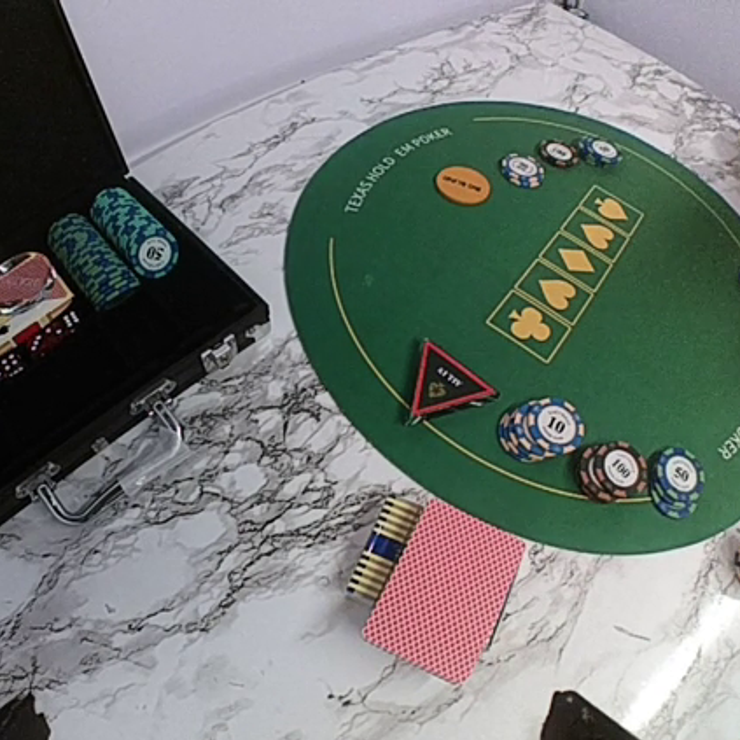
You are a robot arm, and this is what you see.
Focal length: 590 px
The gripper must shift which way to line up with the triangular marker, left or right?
Right
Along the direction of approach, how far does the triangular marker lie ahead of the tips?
11.9in
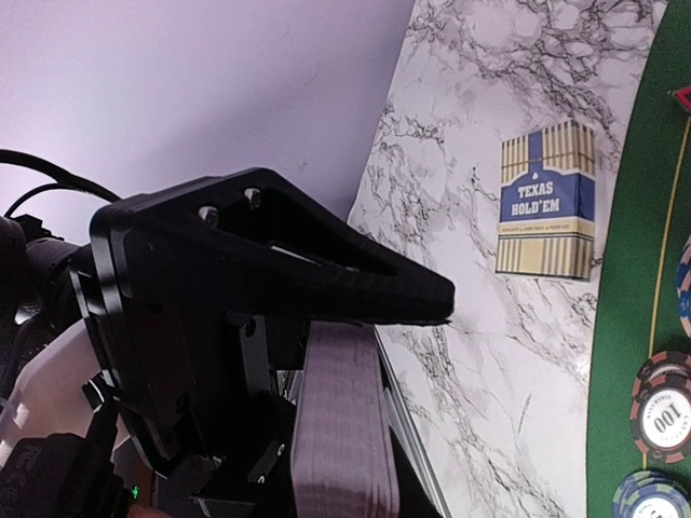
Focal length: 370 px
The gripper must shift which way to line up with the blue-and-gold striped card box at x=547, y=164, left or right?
Right
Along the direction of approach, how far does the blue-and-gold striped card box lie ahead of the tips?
5.2in
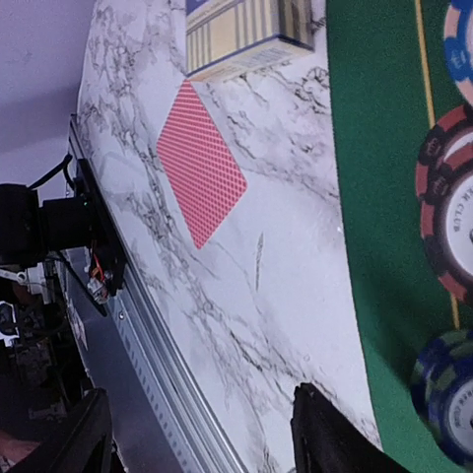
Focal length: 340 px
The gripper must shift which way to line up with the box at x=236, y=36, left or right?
Right
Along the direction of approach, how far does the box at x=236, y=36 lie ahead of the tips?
3.1in
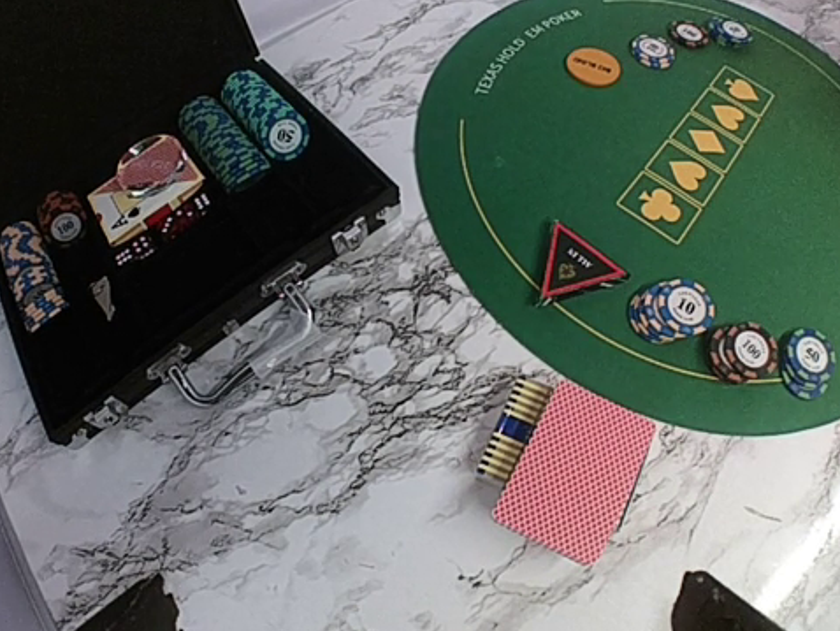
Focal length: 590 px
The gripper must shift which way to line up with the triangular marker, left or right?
Right
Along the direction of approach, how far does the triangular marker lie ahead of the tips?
11.9in
